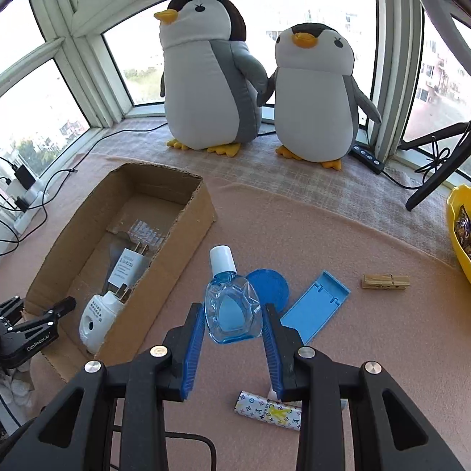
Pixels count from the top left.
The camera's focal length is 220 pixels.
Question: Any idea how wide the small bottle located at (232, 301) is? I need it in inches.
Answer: approximately 1.0 inches

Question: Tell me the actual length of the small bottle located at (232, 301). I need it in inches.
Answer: approximately 2.1 inches

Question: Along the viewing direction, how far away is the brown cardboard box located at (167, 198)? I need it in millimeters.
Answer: approximately 303 millimeters

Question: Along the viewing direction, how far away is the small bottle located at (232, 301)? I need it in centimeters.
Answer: approximately 11.4 centimeters

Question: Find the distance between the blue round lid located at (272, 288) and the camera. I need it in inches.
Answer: approximately 8.3 inches

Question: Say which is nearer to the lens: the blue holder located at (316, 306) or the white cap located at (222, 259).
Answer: the white cap

